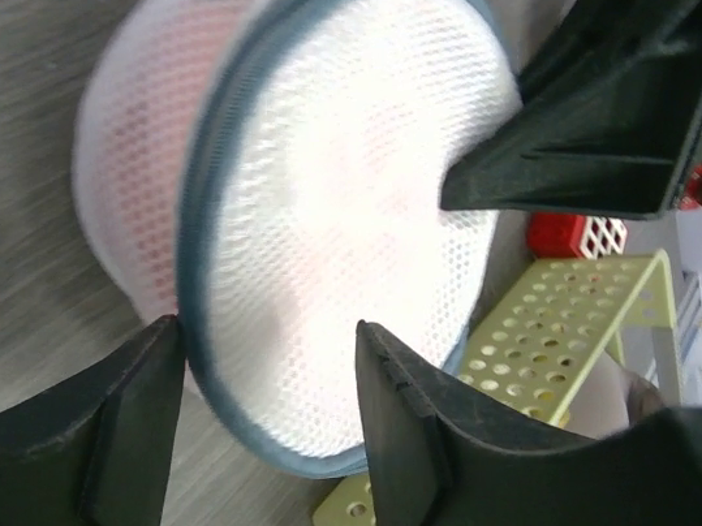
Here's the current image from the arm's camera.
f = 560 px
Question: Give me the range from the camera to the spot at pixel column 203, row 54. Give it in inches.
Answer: Depth: 5.1 in.

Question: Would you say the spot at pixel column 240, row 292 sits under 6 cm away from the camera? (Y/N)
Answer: N

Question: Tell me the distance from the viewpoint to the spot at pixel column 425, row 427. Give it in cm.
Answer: I'd estimate 7.9 cm.

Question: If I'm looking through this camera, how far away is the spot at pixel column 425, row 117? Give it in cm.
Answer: About 19.4 cm.

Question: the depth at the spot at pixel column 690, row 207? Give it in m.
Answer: The depth is 0.223 m.

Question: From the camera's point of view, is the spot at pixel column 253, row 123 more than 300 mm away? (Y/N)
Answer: N

